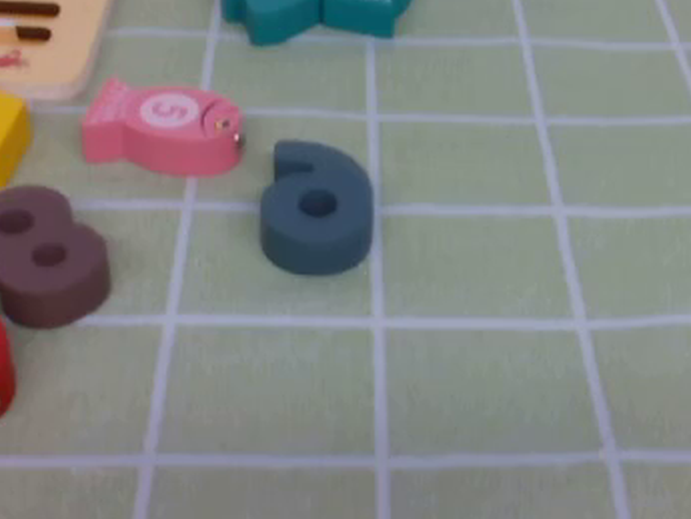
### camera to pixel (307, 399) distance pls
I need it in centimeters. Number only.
25.5

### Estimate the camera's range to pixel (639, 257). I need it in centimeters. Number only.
28.9

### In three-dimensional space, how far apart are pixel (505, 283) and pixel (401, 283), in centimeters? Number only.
2.4

